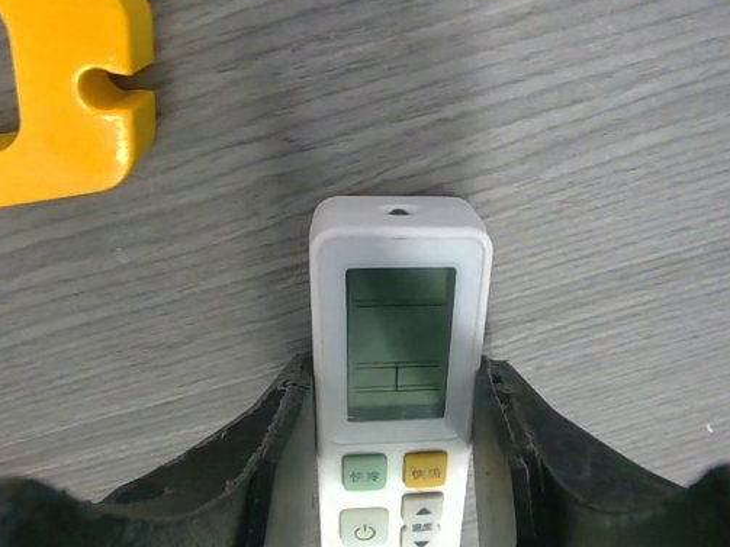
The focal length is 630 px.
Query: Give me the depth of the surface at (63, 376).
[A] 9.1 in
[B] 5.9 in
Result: [B] 5.9 in
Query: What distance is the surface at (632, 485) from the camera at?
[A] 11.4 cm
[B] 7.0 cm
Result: [B] 7.0 cm
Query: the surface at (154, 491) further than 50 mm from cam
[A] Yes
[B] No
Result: [A] Yes
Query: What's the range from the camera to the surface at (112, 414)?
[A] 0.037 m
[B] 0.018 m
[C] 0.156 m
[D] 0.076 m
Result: [C] 0.156 m
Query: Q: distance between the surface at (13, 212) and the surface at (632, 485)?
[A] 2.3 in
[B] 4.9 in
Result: [B] 4.9 in
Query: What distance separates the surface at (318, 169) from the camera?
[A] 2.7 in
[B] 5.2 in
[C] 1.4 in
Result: [B] 5.2 in
